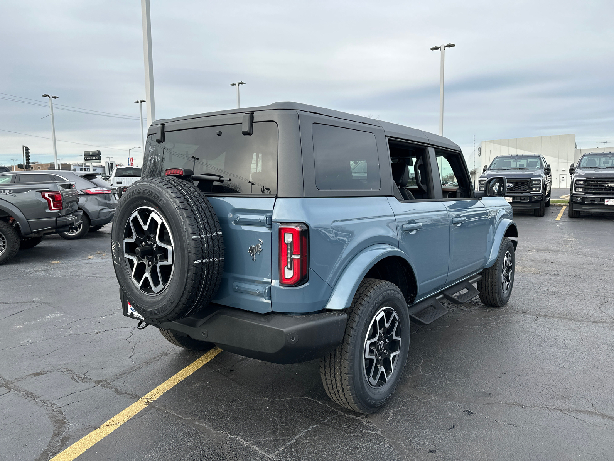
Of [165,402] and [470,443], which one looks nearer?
[470,443]

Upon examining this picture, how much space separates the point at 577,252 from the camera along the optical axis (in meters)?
9.30

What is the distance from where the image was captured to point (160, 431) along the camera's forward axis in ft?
9.42

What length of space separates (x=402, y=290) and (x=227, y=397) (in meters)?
1.62

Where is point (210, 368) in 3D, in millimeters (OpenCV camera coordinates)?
(-824, 1172, 3803)

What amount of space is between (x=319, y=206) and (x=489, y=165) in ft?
54.7

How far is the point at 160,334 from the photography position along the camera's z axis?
4.73 m

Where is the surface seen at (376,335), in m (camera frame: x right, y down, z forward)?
(0.49, 0.73, 3.13)

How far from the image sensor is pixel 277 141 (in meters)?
2.76

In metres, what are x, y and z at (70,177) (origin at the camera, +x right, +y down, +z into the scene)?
(-6.26, -1.39, 11.77)

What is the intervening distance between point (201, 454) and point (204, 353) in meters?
1.54

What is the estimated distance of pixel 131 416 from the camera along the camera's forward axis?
305cm

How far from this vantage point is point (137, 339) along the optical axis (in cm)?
454

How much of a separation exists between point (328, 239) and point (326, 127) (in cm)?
79

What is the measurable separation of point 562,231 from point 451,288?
31.9 feet

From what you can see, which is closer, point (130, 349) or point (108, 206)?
point (130, 349)

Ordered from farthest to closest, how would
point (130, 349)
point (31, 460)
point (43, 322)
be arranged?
1. point (43, 322)
2. point (130, 349)
3. point (31, 460)

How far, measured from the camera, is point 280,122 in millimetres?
2756

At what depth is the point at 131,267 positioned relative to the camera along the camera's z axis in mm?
2992

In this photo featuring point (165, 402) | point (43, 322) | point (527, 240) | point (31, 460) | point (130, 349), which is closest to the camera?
point (31, 460)

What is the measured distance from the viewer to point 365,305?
115 inches

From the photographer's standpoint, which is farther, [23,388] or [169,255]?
[23,388]

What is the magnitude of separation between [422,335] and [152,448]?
2853mm
